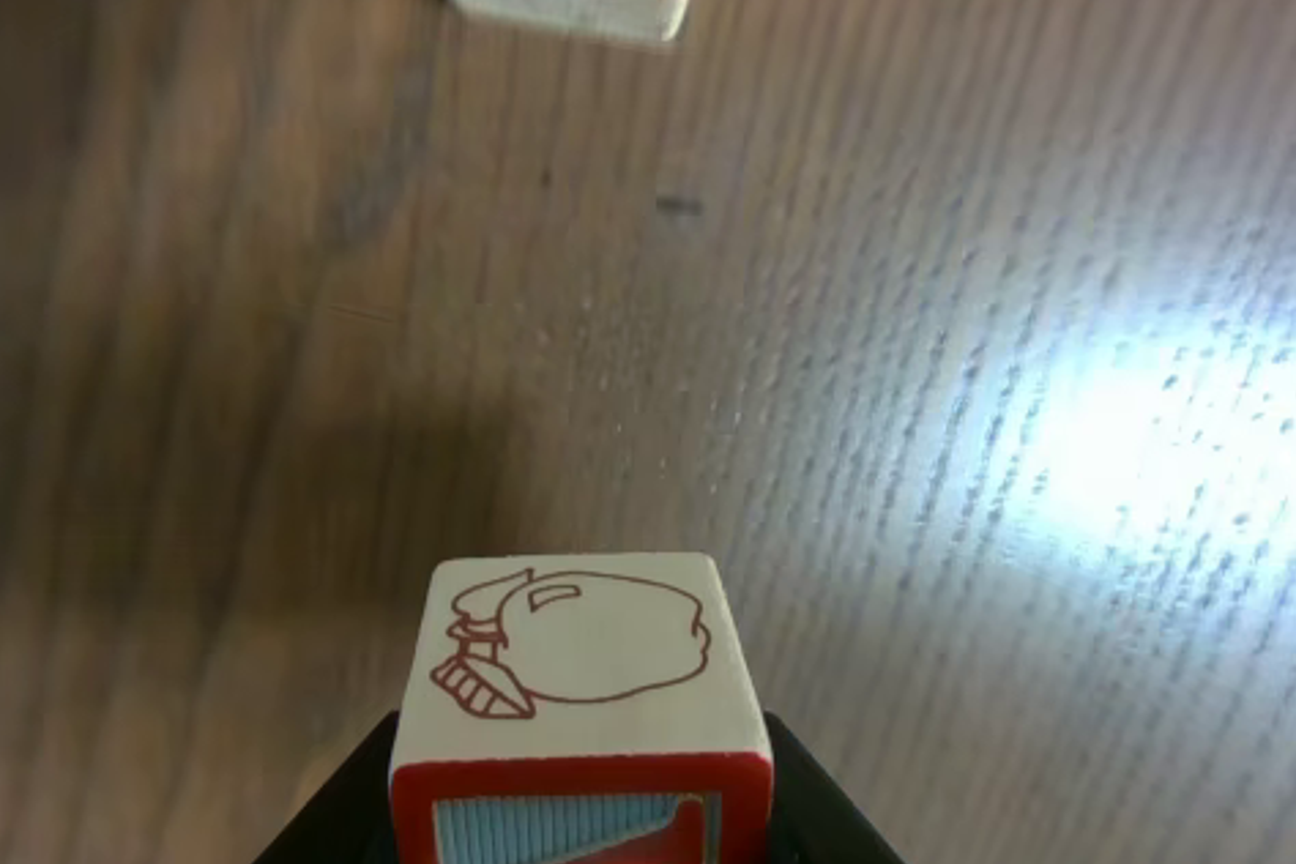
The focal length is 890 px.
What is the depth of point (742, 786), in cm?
7.2
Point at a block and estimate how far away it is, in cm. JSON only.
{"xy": [583, 769], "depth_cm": 7.1}
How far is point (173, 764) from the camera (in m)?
0.146
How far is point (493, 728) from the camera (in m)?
0.073
